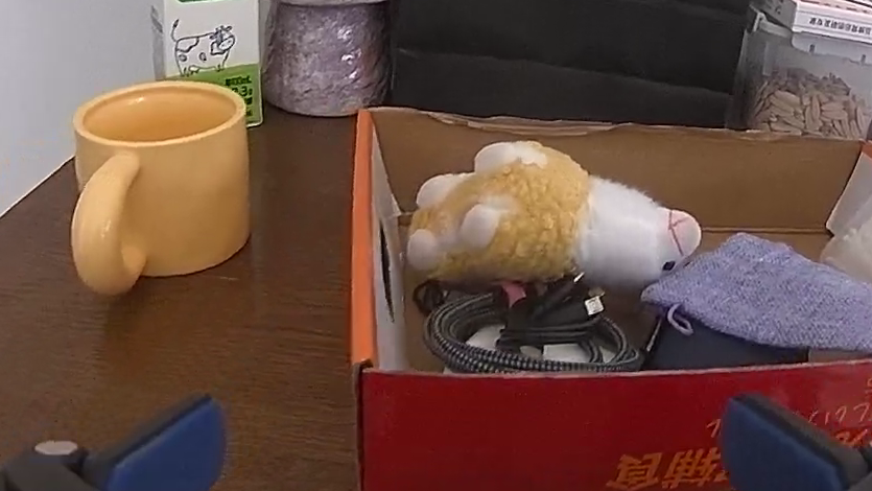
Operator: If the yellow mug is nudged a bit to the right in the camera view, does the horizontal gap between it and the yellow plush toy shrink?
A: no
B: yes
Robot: B
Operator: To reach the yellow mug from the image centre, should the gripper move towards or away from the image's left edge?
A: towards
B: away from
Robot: A
